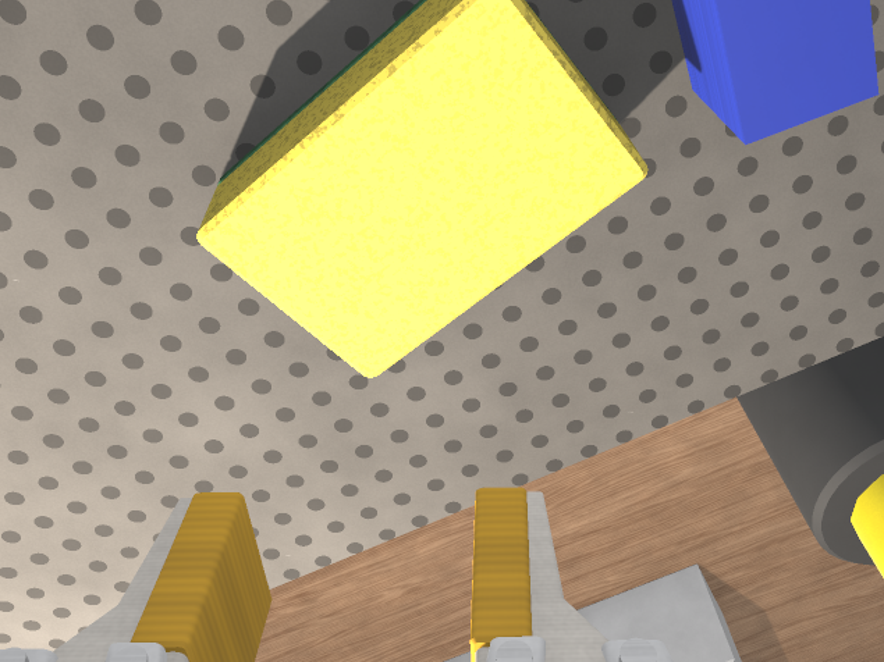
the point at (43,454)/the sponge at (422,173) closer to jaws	The sponge at (422,173)
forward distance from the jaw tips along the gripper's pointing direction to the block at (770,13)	123 millimeters
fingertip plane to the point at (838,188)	177 millimeters
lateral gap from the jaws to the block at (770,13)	Right: 91 millimeters
